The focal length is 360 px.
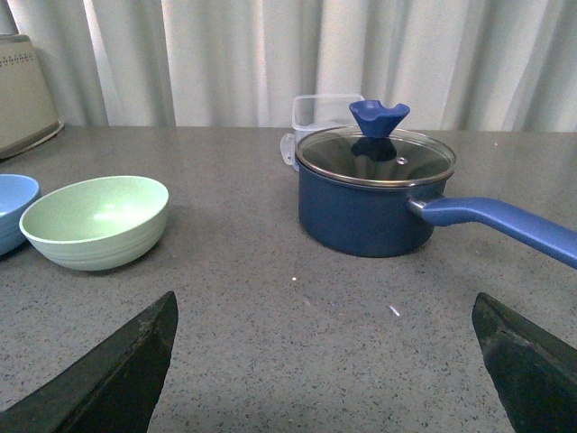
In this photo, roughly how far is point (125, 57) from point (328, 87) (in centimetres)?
41.3

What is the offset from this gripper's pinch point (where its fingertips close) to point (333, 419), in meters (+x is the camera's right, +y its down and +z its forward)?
(0.021, 0.105, 0.130)

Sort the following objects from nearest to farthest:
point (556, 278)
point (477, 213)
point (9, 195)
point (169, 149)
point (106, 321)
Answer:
point (477, 213)
point (106, 321)
point (556, 278)
point (9, 195)
point (169, 149)

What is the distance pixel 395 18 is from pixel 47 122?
718 millimetres

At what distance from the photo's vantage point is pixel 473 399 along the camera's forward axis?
0.788 ft

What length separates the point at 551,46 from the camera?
70.9 cm

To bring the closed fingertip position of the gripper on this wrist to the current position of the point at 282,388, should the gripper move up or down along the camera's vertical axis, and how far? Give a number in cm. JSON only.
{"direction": "down", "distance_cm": 9.4}

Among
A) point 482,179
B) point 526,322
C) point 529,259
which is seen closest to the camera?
point 526,322

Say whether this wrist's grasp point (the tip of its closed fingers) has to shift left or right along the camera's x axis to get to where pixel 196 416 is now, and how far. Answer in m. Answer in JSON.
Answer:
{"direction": "left", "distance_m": 0.068}

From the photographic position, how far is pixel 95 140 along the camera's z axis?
2.352 feet

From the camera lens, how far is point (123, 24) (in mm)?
688

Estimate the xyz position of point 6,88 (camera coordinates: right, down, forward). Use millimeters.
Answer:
(-494, -231, 623)

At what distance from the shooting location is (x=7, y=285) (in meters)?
0.34

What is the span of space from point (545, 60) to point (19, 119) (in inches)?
40.43

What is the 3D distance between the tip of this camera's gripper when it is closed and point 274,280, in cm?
24.9

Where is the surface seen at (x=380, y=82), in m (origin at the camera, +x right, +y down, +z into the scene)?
(0.189, -0.285, 0.736)

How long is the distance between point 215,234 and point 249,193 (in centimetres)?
11.0

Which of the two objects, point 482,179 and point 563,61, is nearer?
point 482,179

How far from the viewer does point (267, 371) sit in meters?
0.26

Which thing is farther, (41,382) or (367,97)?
(367,97)

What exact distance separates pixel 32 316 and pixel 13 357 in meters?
0.04

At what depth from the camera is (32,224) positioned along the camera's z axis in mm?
342

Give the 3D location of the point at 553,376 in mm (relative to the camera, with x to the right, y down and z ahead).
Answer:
(54, 32, 73)

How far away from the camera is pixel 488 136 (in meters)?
0.72

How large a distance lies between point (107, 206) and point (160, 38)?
1.531 feet

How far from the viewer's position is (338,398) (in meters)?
0.24

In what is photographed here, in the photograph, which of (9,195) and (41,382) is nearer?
(41,382)
